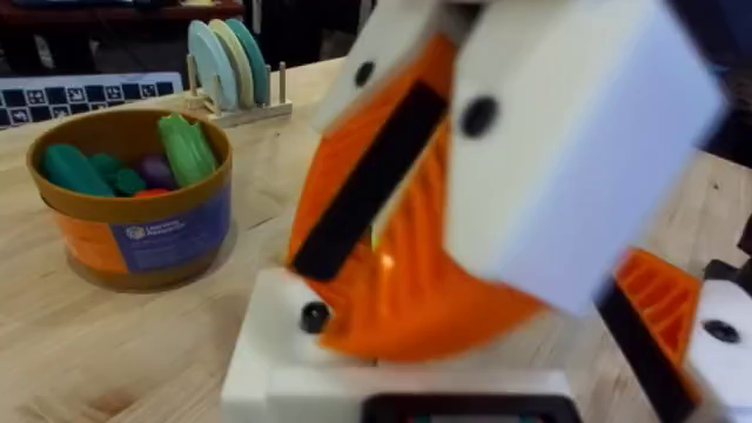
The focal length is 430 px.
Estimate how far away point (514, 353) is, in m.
0.35
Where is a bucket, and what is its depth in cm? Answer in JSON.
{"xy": [142, 240], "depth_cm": 30.2}
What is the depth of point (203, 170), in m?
0.35
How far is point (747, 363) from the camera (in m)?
0.08
